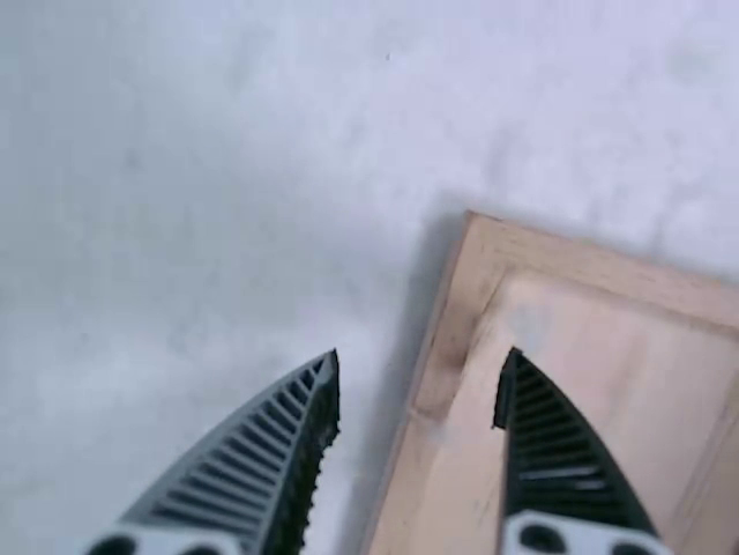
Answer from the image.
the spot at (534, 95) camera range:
12.3 centimeters
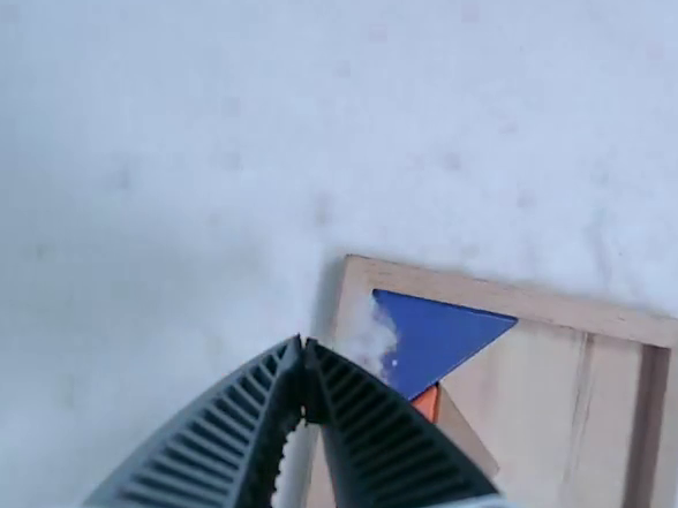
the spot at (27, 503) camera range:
15.0 centimeters
